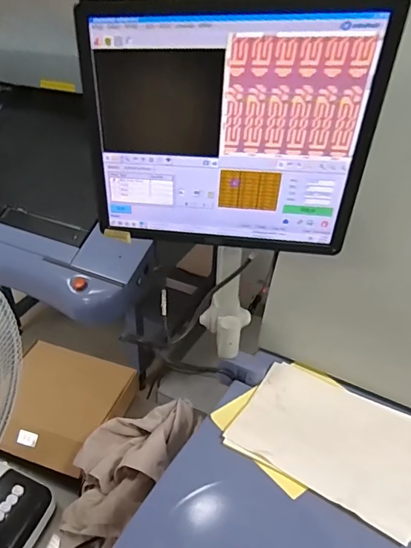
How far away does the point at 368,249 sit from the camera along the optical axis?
0.84m

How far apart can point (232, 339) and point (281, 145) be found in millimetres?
353

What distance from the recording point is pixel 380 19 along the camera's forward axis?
1.838ft

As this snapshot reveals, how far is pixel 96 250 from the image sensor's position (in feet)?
4.68

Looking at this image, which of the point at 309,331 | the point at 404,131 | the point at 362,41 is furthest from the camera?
the point at 309,331

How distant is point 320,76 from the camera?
593 mm

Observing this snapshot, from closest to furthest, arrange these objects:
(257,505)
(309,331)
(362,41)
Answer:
(362,41)
(257,505)
(309,331)

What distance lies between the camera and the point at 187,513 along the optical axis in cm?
62.4

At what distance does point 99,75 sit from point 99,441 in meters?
0.67

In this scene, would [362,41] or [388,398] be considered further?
[388,398]

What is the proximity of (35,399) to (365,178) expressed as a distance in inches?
32.54

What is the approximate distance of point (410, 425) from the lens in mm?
803

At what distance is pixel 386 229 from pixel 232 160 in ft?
1.05

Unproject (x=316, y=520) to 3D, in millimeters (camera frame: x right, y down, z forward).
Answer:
(166, 371, 639)

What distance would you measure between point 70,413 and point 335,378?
0.59 meters

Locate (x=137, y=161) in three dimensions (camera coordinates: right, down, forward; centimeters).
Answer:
(-10.2, -15.6, 67.9)

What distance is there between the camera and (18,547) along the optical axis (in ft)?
2.52

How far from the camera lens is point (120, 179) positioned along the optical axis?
0.69 m

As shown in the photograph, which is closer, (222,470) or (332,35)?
(332,35)

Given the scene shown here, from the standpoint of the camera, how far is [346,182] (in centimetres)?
65.1

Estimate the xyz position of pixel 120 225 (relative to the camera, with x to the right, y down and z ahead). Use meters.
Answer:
(-0.139, -0.073, 0.727)

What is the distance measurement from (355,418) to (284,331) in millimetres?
212

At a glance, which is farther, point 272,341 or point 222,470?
point 272,341
